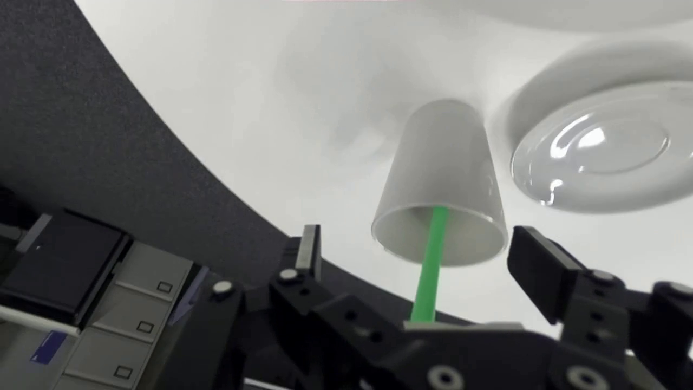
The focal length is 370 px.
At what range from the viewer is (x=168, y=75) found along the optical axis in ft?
1.064

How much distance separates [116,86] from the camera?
4.730 feet

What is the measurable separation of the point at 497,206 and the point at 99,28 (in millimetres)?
329

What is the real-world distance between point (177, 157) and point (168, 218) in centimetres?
76.1

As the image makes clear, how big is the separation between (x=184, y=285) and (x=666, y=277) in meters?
3.081

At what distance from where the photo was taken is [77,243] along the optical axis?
100.66 inches

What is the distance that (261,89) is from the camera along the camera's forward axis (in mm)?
313

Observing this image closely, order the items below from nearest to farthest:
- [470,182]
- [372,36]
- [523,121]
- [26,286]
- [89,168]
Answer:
[470,182] < [372,36] < [523,121] < [89,168] < [26,286]

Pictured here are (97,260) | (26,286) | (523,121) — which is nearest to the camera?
(523,121)

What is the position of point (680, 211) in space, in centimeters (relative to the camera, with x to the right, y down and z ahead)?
(30.0, 1.5, 32.8)

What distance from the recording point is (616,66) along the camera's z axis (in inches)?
9.18

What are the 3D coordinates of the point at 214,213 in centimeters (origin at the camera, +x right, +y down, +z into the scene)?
(-75.1, 11.4, 220.4)

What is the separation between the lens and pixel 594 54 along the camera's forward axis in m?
0.230

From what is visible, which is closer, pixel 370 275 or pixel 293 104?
pixel 293 104

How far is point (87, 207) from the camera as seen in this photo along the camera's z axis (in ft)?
8.242

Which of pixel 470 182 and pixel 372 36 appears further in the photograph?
pixel 372 36

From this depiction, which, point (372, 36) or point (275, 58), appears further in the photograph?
point (275, 58)

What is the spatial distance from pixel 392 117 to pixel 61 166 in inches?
94.82

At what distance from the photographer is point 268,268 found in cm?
279.5

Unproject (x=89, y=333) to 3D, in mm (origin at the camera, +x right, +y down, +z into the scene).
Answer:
(-1691, 938, 2496)

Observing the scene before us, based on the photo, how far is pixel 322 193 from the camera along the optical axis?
1.404 ft

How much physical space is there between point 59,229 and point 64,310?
0.563 meters

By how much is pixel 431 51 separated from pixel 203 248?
2739 millimetres
